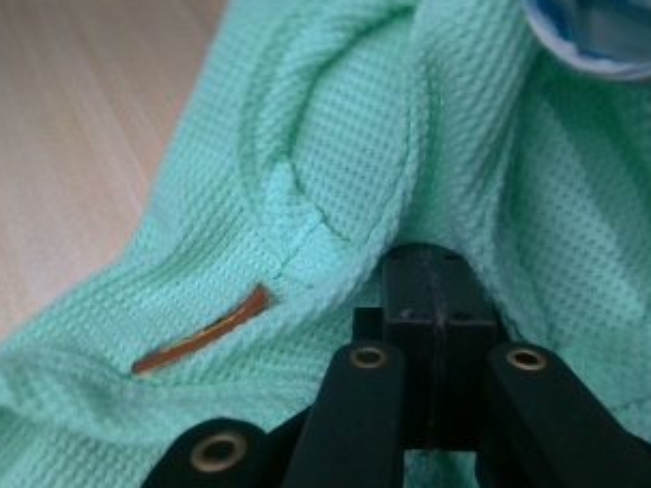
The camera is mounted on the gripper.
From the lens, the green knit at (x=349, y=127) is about 102 mm away.
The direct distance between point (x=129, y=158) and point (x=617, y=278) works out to 137 mm.
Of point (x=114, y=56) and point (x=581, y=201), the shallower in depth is point (x=581, y=201).
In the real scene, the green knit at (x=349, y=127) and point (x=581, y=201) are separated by 51 mm, point to point.
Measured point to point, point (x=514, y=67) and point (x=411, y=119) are 21 mm apart.
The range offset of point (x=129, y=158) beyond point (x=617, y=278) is 64 mm.
